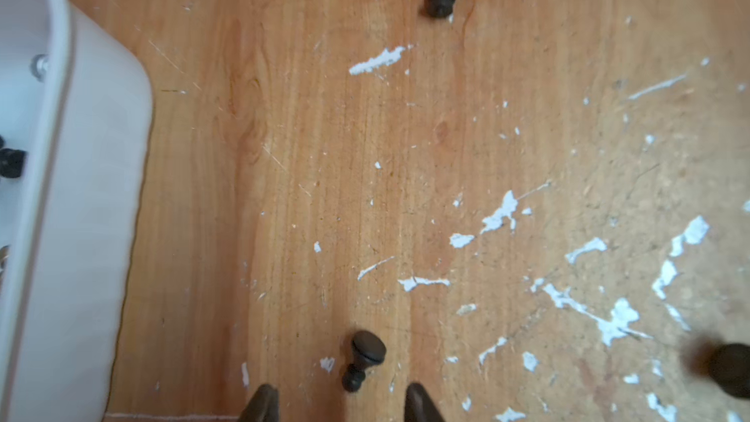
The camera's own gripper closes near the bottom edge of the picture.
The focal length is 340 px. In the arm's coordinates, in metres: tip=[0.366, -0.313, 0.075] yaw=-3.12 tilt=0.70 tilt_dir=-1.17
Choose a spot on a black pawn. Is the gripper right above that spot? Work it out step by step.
Black pawn: at (368, 347)
Going straight down, the gripper lands at: (370, 361)
Gap right in the image ≈ -0.001 m
Gap up in the image ≈ 0.005 m
Image right, in the arm's axes = (cos(yaw), sin(yaw)) = (cos(-3.12), sin(-3.12)) = (-1.000, -0.022)
Image up, in the arm's axes = (-sin(yaw), cos(yaw)) = (0.022, -1.000)
Move = gap right × image right + gap up × image up = -0.001 × (-1.000, -0.022) + 0.005 × (0.022, -1.000) = (0.001, -0.005) m
Target = tip + move = (0.366, -0.313) + (0.001, -0.005) = (0.367, -0.318) m
Length of the move = √(0.001² + (-0.005)²) = 0.005 m
Lined up (within 0.02 m)? 0.005 < 0.02, so yes
